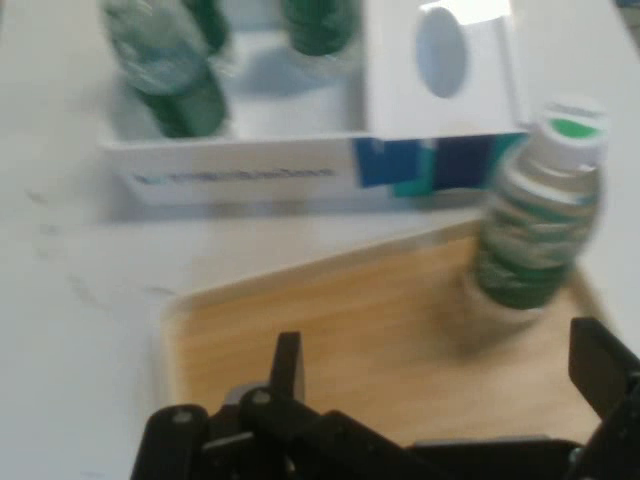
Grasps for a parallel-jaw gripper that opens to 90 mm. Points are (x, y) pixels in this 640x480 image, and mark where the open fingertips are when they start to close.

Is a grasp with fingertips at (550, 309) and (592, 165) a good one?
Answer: No

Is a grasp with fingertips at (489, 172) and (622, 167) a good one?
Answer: Yes

